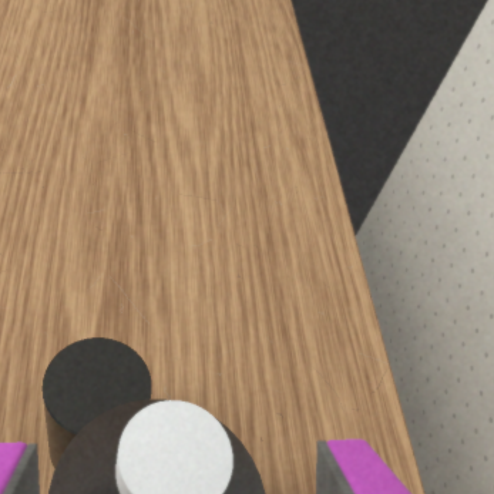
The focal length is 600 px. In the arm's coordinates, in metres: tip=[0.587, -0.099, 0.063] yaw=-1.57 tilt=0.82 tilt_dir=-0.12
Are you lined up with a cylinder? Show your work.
Cylinder: at (90, 386)
Going straight down, the gripper lands at: (172, 492)
Gap right in the image ≈ -0.025 m
Gap up in the image ≈ 0.062 m
Image right, in the arm's axes = (cos(yaw), sin(yaw)) = (cos(-1.57), sin(-1.57)) = (0.001, -1.000)
Image up, in the arm's axes = (-sin(yaw), cos(yaw)) = (1.000, 0.001)
Move = gap right × image right + gap up × image up = -0.025 × (0.001, -1.000) + 0.062 × (1.000, 0.001) = (0.062, 0.025) m
New position = tip + move = (0.587, -0.099) + (0.062, 0.025) = (0.649, -0.074) m
Length of the move = √(0.062² + 0.025²) = 0.067 m
Lined up (within 0.02 m)? 0.067 ≥ 0.02, so no
